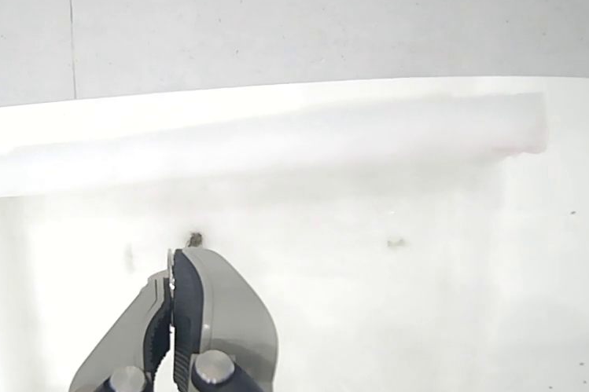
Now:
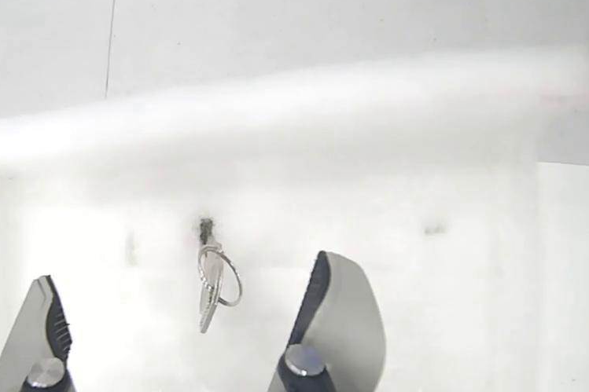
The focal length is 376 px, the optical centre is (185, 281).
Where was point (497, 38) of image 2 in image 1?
out of view
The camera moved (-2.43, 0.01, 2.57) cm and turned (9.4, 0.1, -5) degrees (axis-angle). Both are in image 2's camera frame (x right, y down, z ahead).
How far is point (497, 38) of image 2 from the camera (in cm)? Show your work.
Same point in image 1: out of view, so can't triangulate
Estimated depth ≈ 63.3 cm
